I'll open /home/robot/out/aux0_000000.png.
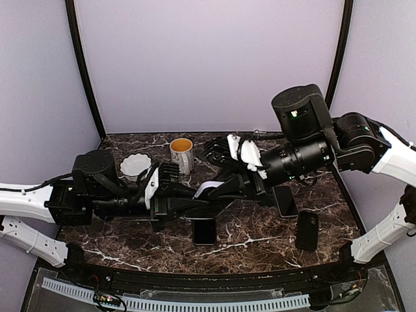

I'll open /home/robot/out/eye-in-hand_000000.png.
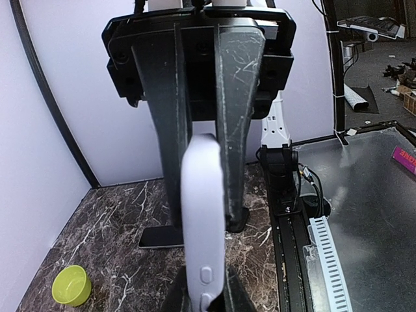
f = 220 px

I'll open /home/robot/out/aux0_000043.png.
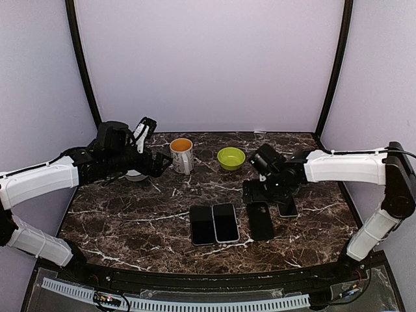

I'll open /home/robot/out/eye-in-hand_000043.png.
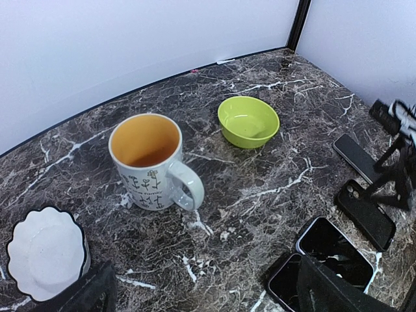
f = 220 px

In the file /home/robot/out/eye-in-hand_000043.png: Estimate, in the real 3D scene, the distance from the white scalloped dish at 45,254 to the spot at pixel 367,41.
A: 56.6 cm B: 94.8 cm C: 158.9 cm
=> B: 94.8 cm
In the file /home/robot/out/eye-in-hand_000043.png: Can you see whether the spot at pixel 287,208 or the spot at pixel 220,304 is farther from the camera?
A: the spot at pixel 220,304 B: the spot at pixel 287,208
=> B: the spot at pixel 287,208
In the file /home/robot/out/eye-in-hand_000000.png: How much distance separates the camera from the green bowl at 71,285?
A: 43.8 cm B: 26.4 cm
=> A: 43.8 cm
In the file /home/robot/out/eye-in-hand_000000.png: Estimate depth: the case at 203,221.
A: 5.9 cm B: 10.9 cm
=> A: 5.9 cm
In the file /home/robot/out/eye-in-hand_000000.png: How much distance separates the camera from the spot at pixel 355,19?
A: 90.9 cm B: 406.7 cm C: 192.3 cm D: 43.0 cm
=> D: 43.0 cm
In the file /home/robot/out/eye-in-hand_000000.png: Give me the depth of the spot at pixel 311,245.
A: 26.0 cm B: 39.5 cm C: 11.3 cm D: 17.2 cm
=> B: 39.5 cm
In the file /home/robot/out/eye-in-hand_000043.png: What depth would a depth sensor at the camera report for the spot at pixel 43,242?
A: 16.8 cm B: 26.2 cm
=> B: 26.2 cm
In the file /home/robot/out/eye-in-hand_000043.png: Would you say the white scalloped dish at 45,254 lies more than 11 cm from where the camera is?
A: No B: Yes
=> B: Yes
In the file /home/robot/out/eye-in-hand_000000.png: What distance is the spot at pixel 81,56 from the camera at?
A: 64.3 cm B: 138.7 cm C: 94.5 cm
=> A: 64.3 cm
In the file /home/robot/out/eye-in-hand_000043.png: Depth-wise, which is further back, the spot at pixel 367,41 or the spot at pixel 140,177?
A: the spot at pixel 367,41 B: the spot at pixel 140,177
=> A: the spot at pixel 367,41
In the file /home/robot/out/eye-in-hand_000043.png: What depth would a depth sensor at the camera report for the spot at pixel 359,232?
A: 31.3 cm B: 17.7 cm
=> A: 31.3 cm
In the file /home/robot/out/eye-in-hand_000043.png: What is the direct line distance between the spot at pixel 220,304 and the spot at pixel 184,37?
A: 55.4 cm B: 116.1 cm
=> A: 55.4 cm
